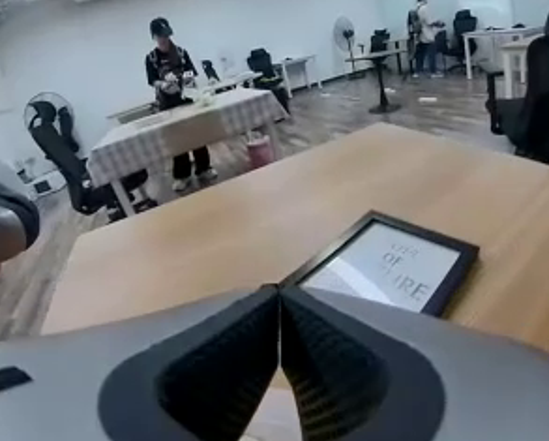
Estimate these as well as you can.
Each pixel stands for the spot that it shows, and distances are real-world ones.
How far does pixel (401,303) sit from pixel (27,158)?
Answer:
Approximately 642 centimetres.
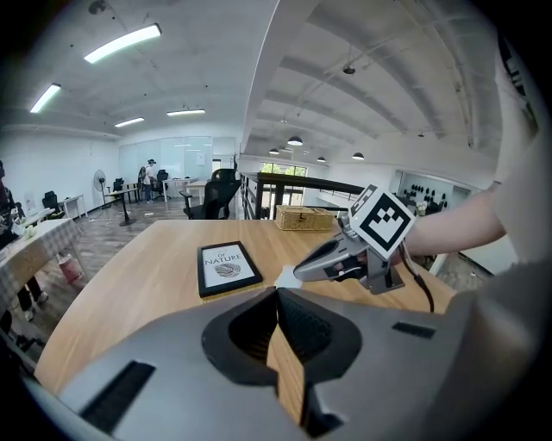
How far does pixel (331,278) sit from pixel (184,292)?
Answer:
Approximately 32 centimetres.
